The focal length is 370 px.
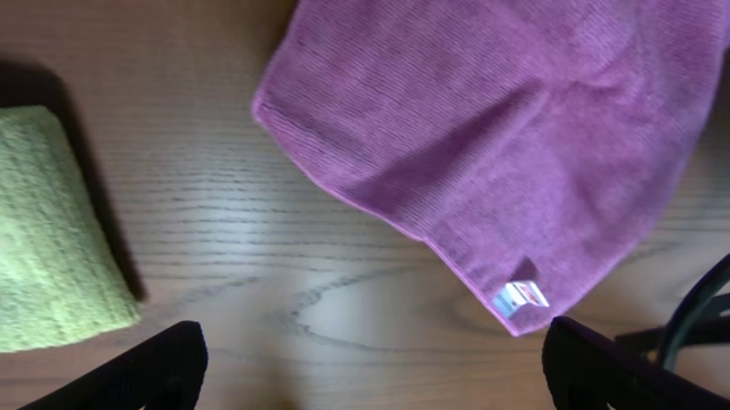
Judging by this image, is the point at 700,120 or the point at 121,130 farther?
the point at 700,120

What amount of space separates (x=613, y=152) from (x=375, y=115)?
150mm

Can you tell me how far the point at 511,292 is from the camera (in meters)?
0.263

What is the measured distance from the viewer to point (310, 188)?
219 millimetres

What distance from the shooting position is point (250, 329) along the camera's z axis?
0.248 m

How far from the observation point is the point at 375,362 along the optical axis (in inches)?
10.86

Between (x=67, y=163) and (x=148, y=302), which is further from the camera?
(x=148, y=302)

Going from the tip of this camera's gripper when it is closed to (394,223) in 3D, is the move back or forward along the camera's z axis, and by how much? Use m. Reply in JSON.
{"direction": "forward", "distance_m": 0.119}

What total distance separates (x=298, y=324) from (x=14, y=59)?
0.677ft

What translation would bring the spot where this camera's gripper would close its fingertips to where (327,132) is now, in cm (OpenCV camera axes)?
(-2.1, -7.4, 11.0)

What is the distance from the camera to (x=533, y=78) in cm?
21.5

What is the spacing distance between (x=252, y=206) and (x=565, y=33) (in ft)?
0.632

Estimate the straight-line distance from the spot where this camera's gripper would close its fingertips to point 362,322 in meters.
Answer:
0.172

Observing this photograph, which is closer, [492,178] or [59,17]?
[59,17]

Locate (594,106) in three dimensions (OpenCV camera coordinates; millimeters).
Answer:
(132, -58, 214)

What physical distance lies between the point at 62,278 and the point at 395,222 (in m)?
0.171

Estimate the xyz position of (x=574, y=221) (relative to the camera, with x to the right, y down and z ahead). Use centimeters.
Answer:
(14.3, 1.1, 25.6)

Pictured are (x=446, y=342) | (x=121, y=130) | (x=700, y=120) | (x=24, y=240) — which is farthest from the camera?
(x=446, y=342)

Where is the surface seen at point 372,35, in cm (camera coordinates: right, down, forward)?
(0.2, -8.9, 19.3)

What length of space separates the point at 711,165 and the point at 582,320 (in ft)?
0.470

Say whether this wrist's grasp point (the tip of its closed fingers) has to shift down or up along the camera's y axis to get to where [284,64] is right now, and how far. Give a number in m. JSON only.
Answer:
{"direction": "up", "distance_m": 0.105}

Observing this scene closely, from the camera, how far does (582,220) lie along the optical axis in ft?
0.841

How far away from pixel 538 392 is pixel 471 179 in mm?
214

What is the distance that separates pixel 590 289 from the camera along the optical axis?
0.926 ft

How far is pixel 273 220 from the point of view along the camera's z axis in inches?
8.75

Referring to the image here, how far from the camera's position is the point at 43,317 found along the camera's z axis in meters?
0.186

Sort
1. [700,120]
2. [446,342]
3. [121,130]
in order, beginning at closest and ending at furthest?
1. [121,130]
2. [700,120]
3. [446,342]
